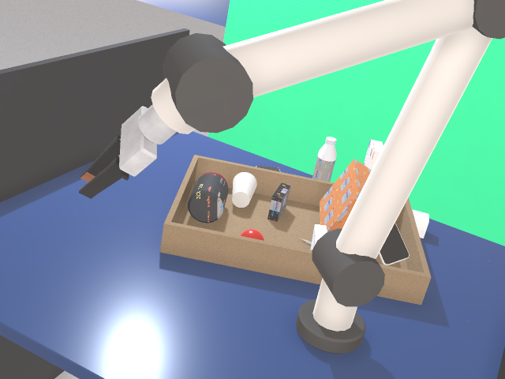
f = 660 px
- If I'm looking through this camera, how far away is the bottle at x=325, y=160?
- About 6.3 ft.
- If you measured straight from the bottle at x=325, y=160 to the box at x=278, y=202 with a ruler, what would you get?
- Looks like 1.0 ft.
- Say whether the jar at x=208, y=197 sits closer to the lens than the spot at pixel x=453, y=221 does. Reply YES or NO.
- YES
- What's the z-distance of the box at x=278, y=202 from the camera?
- Depth: 5.5 ft.
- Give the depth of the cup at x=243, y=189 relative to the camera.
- Somewhere near 5.6 ft.
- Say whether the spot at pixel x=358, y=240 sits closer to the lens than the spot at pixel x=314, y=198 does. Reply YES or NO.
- YES
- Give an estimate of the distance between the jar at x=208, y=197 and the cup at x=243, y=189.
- approx 0.5 ft
